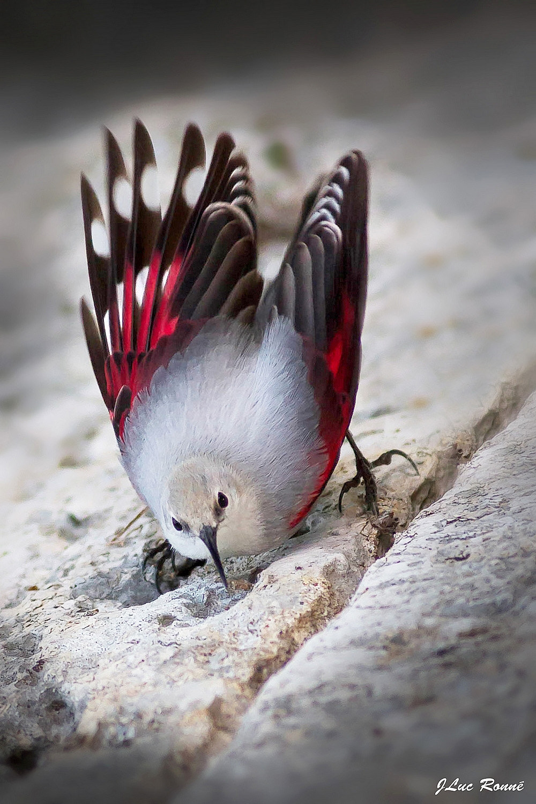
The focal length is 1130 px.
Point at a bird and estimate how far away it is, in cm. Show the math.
Pixel: (225, 345)
Endpoints: (193, 123), (225, 583)
Size in the image = sqrt((225 - 193)^2 + (583 - 123)^2) = 461 px
True size: about 10.5 cm
Depth = focal length * true size / size in the image = 1130 * 10.5 / 461 = 25.7 cm
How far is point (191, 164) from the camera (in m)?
0.27
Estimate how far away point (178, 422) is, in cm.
25.2
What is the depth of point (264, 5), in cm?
25.5
